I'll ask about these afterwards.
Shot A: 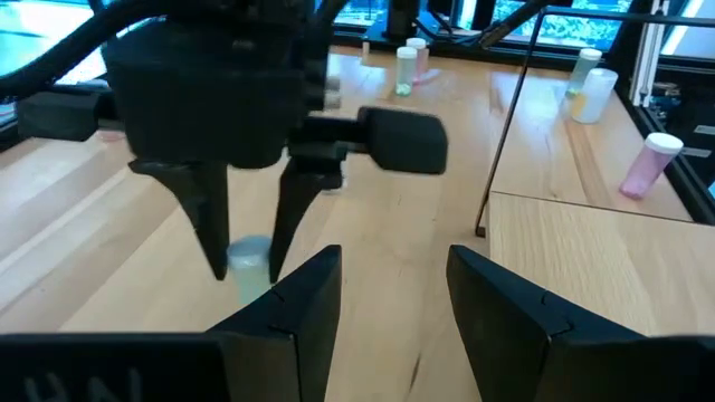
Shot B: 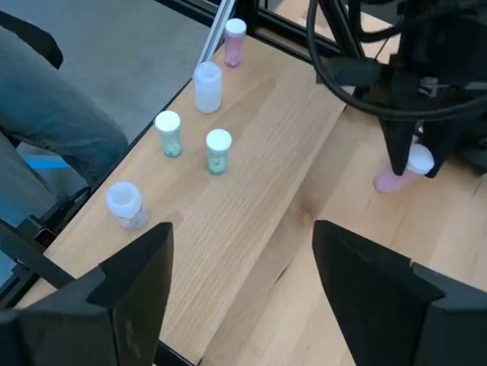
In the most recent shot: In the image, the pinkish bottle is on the right.
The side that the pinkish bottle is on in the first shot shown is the right.
